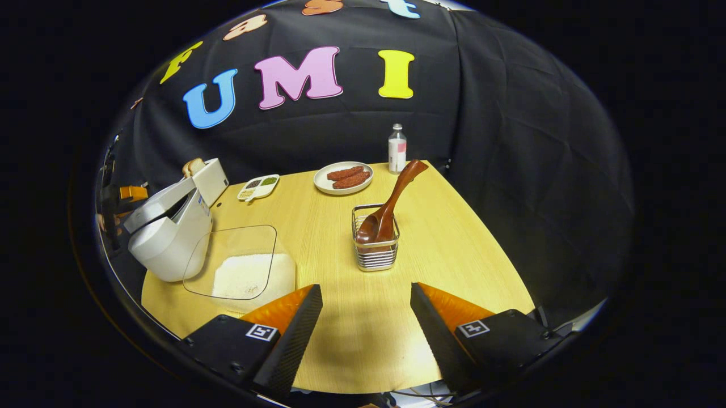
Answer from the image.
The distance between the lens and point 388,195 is 54 cm.
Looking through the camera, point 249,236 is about 33 cm away.
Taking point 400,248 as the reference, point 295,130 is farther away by 31 cm.
